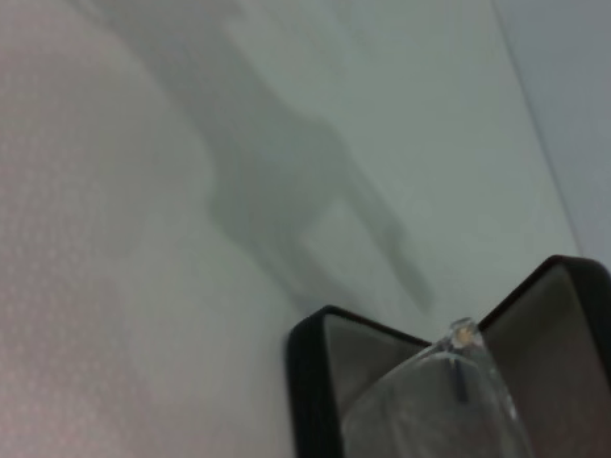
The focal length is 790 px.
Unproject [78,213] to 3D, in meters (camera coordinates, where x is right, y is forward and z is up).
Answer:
(-0.058, 0.210, 0.004)

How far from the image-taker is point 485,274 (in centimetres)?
38.0

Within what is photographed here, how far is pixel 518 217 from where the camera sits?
447 mm

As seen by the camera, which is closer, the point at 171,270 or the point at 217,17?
the point at 171,270

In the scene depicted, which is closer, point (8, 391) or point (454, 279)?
point (8, 391)

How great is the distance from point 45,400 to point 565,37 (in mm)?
469

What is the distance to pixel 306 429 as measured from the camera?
0.750 ft

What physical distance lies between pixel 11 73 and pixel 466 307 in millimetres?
215

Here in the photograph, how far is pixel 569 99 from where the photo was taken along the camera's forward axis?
1.734 feet

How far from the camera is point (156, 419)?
19.9 centimetres

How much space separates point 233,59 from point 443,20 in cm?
24.4

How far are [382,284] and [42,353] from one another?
0.15m

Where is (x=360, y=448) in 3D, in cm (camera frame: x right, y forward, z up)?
(1.6, 23.5, -6.4)

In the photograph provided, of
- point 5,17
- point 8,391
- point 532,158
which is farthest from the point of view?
point 532,158

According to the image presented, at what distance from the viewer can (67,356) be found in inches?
7.42

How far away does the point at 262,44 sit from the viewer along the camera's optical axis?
32.2 cm

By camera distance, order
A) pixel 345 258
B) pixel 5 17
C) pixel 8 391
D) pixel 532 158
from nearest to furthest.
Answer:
pixel 8 391 → pixel 5 17 → pixel 345 258 → pixel 532 158

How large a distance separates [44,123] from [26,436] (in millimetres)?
84

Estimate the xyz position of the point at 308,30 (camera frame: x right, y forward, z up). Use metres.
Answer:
(0.002, 0.358, 0.089)

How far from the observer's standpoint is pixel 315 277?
0.28m

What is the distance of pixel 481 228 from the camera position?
401 mm

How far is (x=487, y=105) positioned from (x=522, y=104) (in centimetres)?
6.8

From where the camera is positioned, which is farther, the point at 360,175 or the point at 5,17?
the point at 360,175
